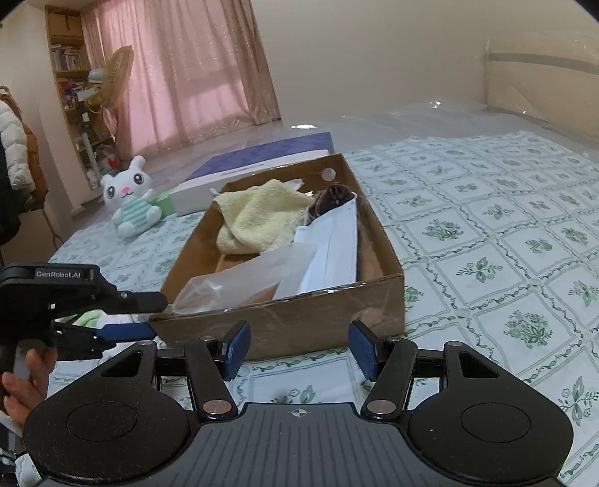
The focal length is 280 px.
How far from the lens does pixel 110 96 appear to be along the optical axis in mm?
1265

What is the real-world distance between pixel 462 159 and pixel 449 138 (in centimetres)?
21.8

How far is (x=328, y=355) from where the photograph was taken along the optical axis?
0.733 feet

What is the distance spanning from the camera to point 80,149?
1.442 meters

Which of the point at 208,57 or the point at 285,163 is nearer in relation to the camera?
the point at 285,163

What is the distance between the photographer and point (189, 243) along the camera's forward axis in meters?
0.320

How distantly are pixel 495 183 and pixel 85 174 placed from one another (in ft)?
7.374

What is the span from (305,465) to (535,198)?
504 mm

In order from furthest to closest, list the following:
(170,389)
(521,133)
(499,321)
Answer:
1. (521,133)
2. (170,389)
3. (499,321)

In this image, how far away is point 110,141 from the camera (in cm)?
181.0

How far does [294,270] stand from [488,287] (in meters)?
0.195

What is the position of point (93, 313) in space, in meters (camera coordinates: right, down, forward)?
(-0.299, 0.078, 0.324)

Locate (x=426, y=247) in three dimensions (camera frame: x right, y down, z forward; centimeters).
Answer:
(15.0, -1.5, 30.5)

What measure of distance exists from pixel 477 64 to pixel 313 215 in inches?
63.60

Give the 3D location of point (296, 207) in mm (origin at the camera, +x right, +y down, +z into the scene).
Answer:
(-2, -72, 388)

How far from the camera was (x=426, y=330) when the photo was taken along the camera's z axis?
21.5 centimetres

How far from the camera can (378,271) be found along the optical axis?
29.0 centimetres

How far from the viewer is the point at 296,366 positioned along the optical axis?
8.73 inches

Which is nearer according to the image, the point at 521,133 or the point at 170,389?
the point at 170,389

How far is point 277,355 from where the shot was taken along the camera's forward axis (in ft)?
0.763

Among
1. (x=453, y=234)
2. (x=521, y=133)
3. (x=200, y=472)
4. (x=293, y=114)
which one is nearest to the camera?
(x=200, y=472)

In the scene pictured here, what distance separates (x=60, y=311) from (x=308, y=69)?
4.547 ft

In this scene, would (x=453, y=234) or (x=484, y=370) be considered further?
(x=453, y=234)
